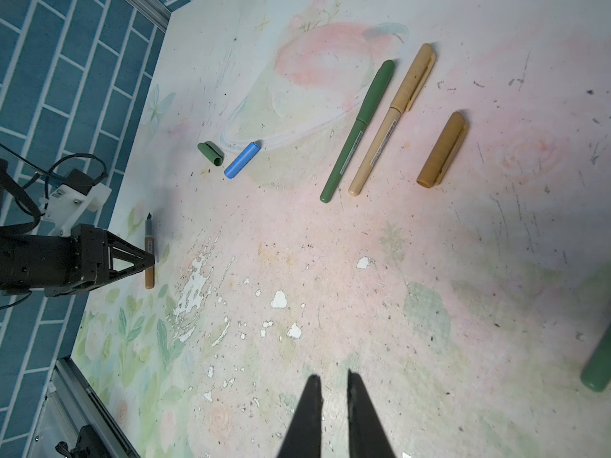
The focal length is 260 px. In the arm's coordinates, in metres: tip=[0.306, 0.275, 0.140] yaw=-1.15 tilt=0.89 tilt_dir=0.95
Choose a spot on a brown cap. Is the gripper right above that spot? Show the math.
Brown cap: pixel (442, 149)
Spot straight below the gripper: (413, 349)
Offset right in the picture ~ 0.038 m
Offset up in the picture ~ 0.142 m
Picture right, in the arm's axes = (cos(yaw), sin(yaw)) = (cos(-1.15), sin(-1.15)) = (0.408, -0.913)
Picture up, in the arm's axes = (-sin(yaw), cos(yaw)) = (0.913, 0.408)
Move = offset right * picture right + offset up * picture up = 0.038 * (0.408, -0.913) + 0.142 * (0.913, 0.408) = (0.145, 0.023) m
New position = tip + move = (0.306, 0.275) + (0.145, 0.023) = (0.451, 0.298) m
Distance to move = sqrt(0.145**2 + 0.023**2) = 0.147 m
Lined up (within 0.02 m)? 0.147 >= 0.02, so no
